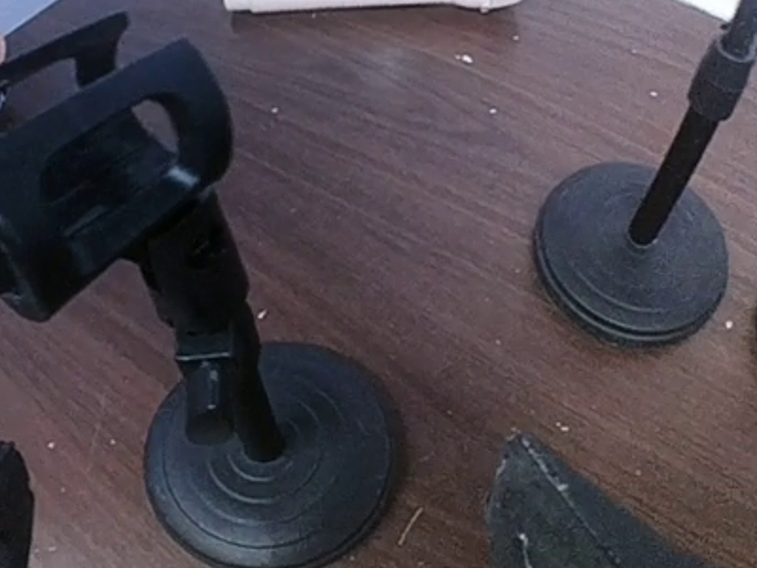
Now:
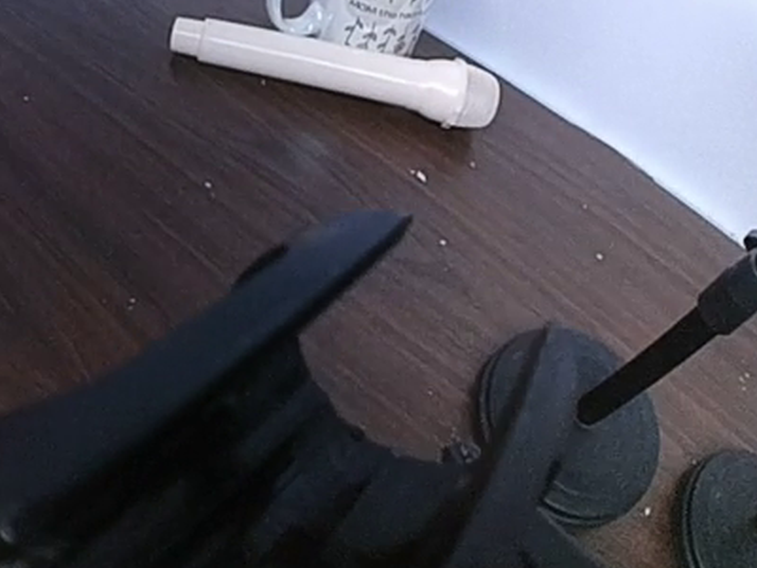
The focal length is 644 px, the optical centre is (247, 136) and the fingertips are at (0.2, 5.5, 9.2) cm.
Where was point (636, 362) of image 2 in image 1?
[665, 169]
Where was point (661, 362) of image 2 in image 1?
[683, 163]
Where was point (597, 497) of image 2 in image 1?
[663, 310]
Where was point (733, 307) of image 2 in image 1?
[716, 92]
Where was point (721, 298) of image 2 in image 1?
[704, 87]
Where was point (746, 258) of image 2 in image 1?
[713, 42]
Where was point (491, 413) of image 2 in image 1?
[545, 248]
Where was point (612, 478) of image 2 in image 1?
[676, 290]
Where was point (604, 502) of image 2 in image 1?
[673, 315]
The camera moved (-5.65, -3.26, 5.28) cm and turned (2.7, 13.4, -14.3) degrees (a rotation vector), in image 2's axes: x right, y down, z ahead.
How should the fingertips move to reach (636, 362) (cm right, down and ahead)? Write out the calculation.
Match in image 1: (665, 169)
Lens distortion: too large to triangulate
Depth ≈ 23.9 cm
Right of the camera ≈ 17.4 cm
Down from the camera ≈ 10.1 cm
From the fingertips = (right, down, depth) - fingertips = (17.4, 10.1, 23.9) - (0.2, 5.5, 9.2) = (17.2, 4.6, 14.7) cm
Between the fingers? no
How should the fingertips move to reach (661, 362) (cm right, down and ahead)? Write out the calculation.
Match in image 1: (683, 163)
Lens distortion: too large to triangulate
Depth ≈ 22.6 cm
Right of the camera ≈ 17.9 cm
Down from the camera ≈ 9.8 cm
From the fingertips = (right, down, depth) - fingertips = (17.9, 9.8, 22.6) - (0.2, 5.5, 9.2) = (17.7, 4.3, 13.4) cm
Between the fingers? no
